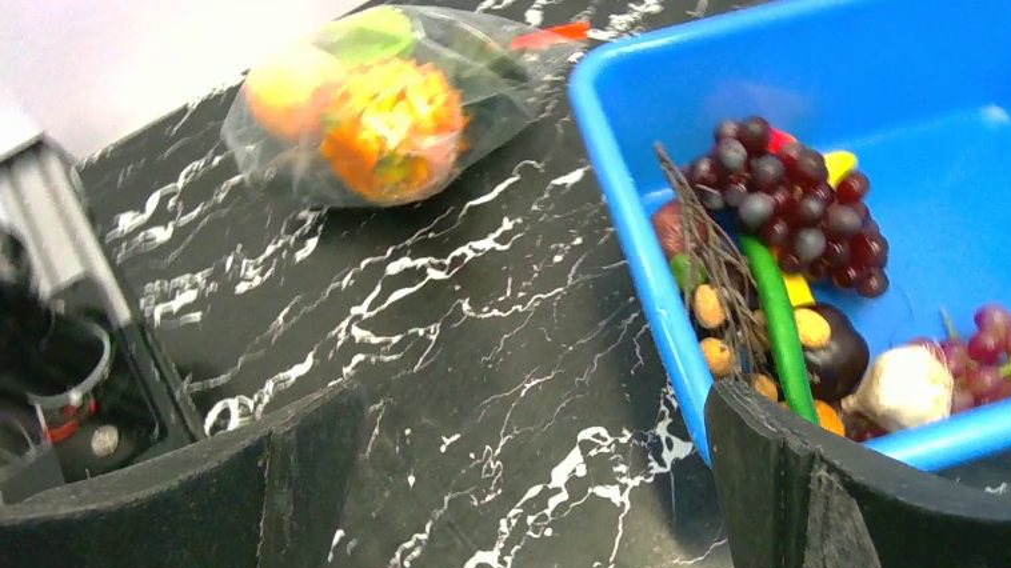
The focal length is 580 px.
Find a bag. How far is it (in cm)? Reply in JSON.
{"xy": [375, 107], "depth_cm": 40.6}
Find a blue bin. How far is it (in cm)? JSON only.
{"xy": [967, 92], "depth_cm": 45.8}
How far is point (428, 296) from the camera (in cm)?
45.1
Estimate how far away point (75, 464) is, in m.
0.410
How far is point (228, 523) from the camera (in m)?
0.087
